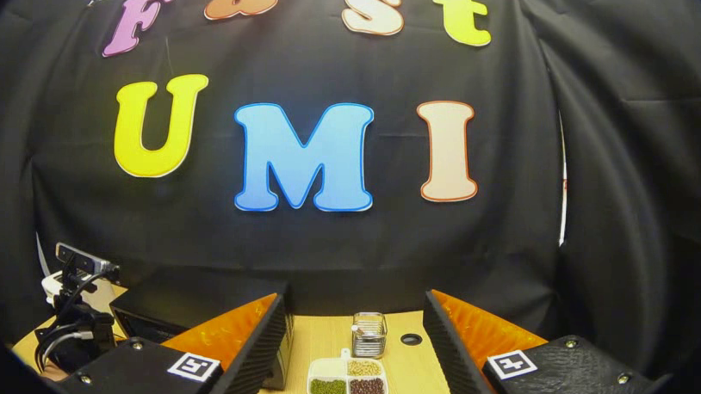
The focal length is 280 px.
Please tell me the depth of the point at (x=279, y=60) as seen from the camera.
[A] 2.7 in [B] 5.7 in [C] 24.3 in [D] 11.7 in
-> C
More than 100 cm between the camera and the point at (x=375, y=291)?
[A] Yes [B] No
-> B
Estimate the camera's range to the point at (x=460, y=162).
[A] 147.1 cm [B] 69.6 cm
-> B
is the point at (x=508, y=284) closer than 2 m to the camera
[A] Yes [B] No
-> A
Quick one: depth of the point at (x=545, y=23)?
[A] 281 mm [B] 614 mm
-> B
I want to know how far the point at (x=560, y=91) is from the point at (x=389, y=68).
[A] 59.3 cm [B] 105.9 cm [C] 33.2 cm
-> A
